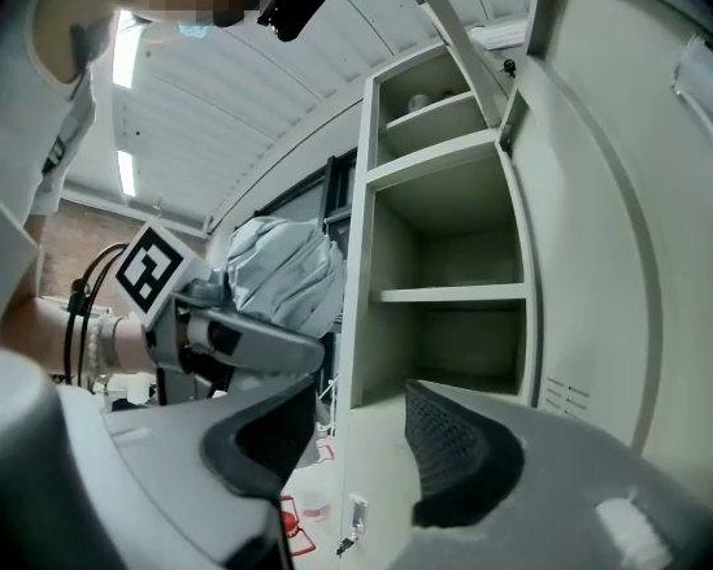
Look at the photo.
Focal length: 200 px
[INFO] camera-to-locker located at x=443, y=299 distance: 11.5 in
